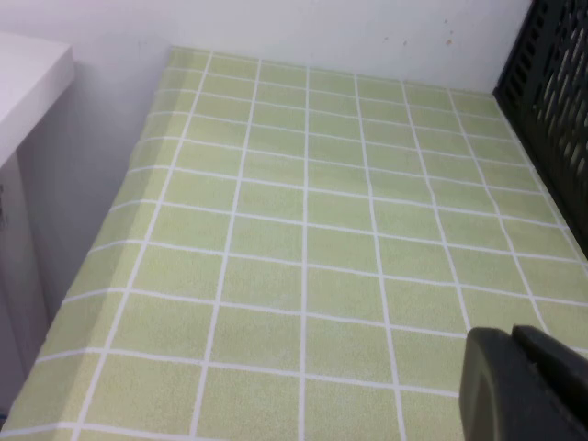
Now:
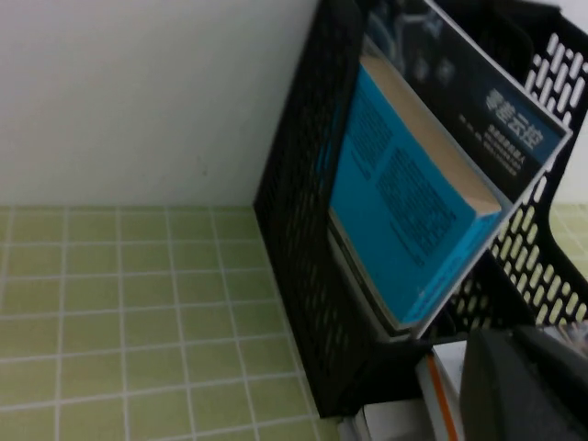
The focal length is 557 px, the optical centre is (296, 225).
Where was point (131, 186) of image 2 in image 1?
[374, 51]
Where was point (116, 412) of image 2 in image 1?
[361, 209]
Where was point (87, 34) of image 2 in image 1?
out of view
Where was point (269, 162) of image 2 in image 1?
[525, 35]
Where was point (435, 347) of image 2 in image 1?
out of view
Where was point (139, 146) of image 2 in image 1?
[392, 0]
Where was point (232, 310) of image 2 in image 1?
[479, 164]
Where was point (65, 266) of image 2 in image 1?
[308, 104]
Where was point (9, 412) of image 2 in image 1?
[259, 185]
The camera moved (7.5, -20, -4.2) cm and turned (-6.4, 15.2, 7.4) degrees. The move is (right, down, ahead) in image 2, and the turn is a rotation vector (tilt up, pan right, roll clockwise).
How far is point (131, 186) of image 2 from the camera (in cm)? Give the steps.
Match in image 1: (374, 51)
Lens distortion: small
Without the rotation = (374, 51) rotated by (6.4, -15.2, -7.4) degrees = (197, -20)
Disparity in y = -20 - 186 = -206 px
Pixels from centre = -20 - 225 = -245 px
Depth = (focal length · move down - pixels from centre · move ahead) / disparity = (557 · (-20) - (-245) · (-4.2)) / (-206) = (-11140 - 1029) / (-206) = -12169 / (-206) = 59.1 cm
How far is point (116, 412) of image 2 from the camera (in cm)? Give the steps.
Match in image 1: (361, 209)
Lens distortion: small
Without the rotation = (361, 209) rotated by (6.4, -15.2, -7.4) degrees = (206, 147)
Disparity in y = 147 - 412 = -265 px
Pixels from centre = 147 - 225 = -78 px
Depth = (focal length · move down - pixels from centre · move ahead) / disparity = (557 · (-20) - (-78) · (-4.2)) / (-265) = (-11140 - 327.6) / (-265) = -11467.6 / (-265) = 43.3 cm
